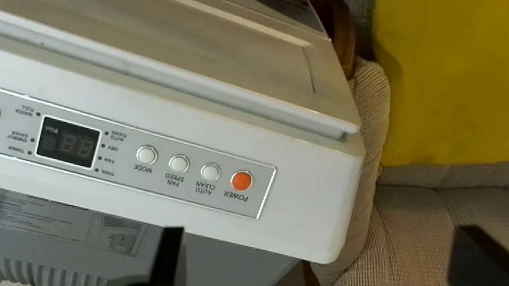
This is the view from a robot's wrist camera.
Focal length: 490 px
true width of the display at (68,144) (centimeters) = 4
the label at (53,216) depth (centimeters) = 42
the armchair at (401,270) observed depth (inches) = 31
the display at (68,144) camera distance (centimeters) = 37
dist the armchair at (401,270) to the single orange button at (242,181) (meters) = 0.50
